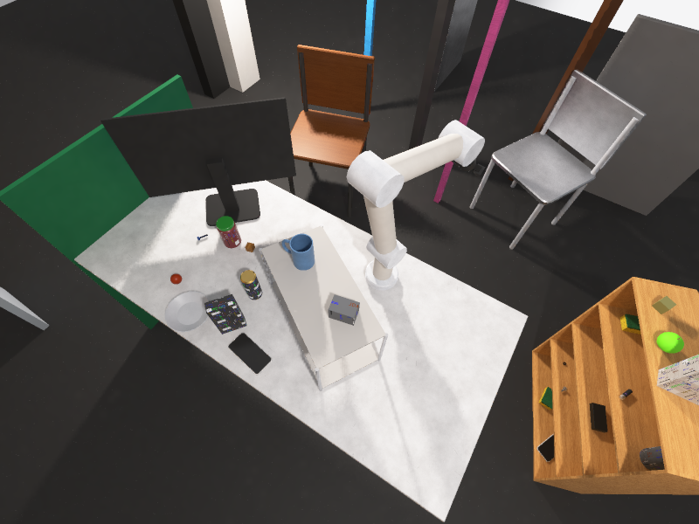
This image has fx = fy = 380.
depth from camera for the spot at pixel (180,117)
(A) 512 cm
(B) 247 cm
(C) 119 cm
Answer: C
what depth is the jar located at (228,231) at
(A) 48 cm
(B) 28 cm
(C) 82 cm
(D) 139 cm
Answer: D
camera to the phone located at (250,353) distance pls
(A) 126 cm
(B) 71 cm
Answer: A
Need to know the nearer one: the spot at pixel (201,167) or the box located at (225,313).
(A) the box located at (225,313)
(B) the spot at pixel (201,167)
Answer: A
What is the Euclidean distance between the box located at (225,313) and the jar located at (228,231)?
(A) 57 cm
(B) 21 cm
(C) 13 cm
(D) 35 cm
Answer: D
